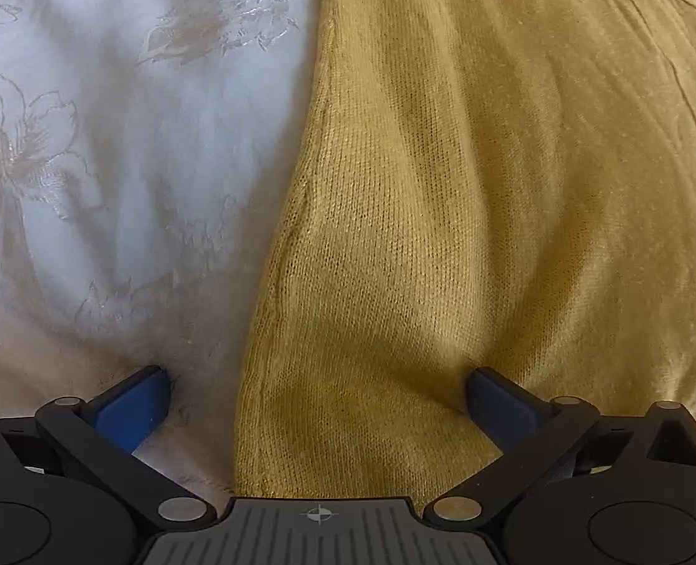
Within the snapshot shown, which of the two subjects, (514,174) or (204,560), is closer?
(204,560)

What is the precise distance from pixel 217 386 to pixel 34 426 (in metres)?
0.053

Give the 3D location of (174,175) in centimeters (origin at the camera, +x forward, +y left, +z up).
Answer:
(11.7, 4.7, 2.9)

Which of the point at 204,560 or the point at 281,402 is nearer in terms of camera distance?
the point at 204,560

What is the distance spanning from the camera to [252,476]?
0.117m

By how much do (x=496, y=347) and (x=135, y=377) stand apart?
0.104m

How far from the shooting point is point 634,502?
0.057m

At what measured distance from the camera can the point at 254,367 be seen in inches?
4.68

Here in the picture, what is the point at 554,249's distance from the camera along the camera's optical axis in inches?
5.63

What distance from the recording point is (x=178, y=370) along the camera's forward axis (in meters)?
0.119

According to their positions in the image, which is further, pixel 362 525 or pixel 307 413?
pixel 307 413

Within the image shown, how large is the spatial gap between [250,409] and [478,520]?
7.4 cm

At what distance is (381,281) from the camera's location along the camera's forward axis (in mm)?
123

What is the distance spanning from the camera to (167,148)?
0.116 m

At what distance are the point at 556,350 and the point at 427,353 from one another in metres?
0.044

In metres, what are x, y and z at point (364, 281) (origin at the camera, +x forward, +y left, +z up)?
(0.122, -0.004, 0.000)

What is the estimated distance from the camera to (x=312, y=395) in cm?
12.3
